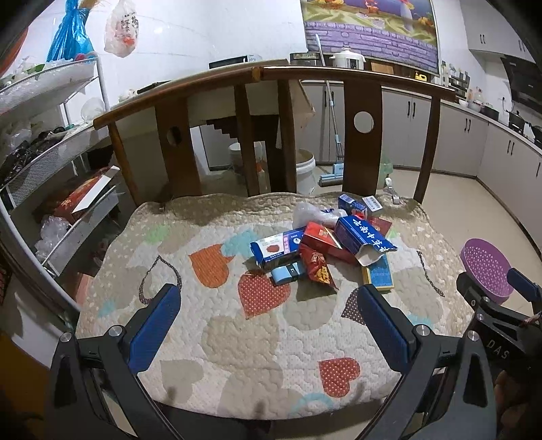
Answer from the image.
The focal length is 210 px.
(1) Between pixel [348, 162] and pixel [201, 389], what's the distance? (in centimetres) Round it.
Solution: approx. 53 centimetres
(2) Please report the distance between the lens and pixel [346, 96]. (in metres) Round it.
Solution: approx. 0.38 metres
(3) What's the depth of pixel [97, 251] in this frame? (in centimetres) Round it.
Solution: approx. 52 centimetres
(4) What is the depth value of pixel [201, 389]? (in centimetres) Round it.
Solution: approx. 21 centimetres
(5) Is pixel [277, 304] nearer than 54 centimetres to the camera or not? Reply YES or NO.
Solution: YES
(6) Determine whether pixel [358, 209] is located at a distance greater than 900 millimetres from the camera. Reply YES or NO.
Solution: NO
